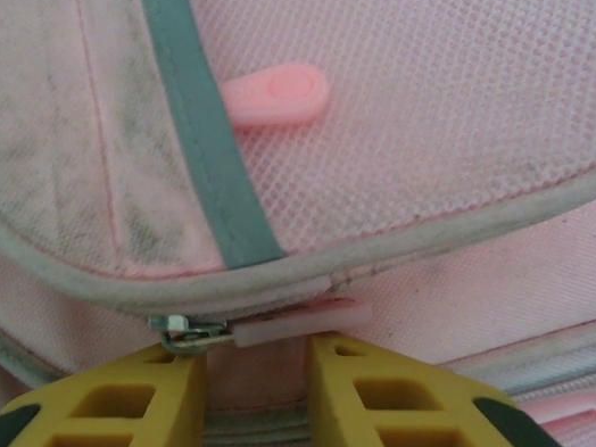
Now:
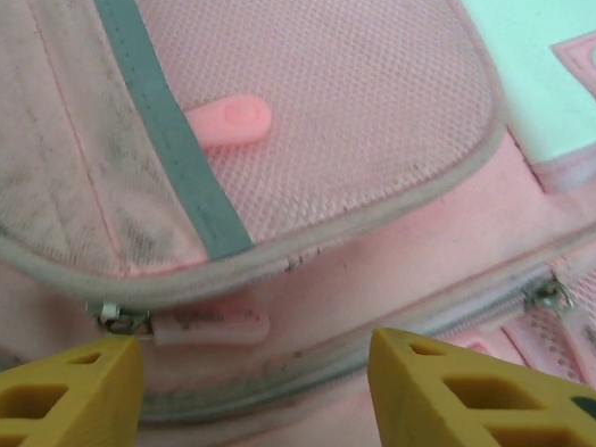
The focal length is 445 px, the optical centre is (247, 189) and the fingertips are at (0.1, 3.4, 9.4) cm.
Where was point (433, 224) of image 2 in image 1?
[544, 250]
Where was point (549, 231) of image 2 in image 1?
out of view
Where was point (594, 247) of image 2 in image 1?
out of view
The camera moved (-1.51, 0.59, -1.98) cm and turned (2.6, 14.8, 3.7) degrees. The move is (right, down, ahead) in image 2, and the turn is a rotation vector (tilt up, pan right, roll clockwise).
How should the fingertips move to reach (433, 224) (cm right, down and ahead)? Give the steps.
Match in image 1: (544, 250)
Lens distortion: small
Without the rotation = (544, 250) rotated by (-2.6, -14.8, -3.7) degrees = (404, 248)
Parallax in x = 404 - 433 = -29 px
Pixels from centre = 404 - 247 = 157 px
Depth = (focal length * move right - pixels from centre * move ahead) / parallax = (445 * (-1.51) - 157 * (-1.98)) / (-29) = (-671.95 - (-310.86)) / (-29) = -361.09 / (-29) = 12.5 cm
Right of the camera = (x - centre x) * depth / focal length = (433 - 247) * 12.5 / 445 = 5.2 cm
Down from the camera = (y - centre y) * depth / focal length = (224 - 189) * 12.5 / 445 = 1.0 cm
Offset = (right, down, depth) - fingertips = (5.2, 1.0, 12.5) - (0.1, 3.4, 9.4) = (5.1, -2.4, 3.1) cm
Between the fingers? no
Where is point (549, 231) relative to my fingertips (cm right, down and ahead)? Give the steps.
Match in image 1: out of view, so can't triangulate
Estimated depth ≈ 13.4 cm
Right of the camera = (x - centre x) * depth / focal length = (549 - 247) * 13.4 / 445 = 9.1 cm
Down from the camera = (y - centre y) * depth / focal length = (231 - 189) * 13.4 / 445 = 1.3 cm
Offset = (right, down, depth) - fingertips = (9.1, 1.3, 13.4) - (0.1, 3.4, 9.4) = (9.0, -2.1, 4.0) cm
Between the fingers? no
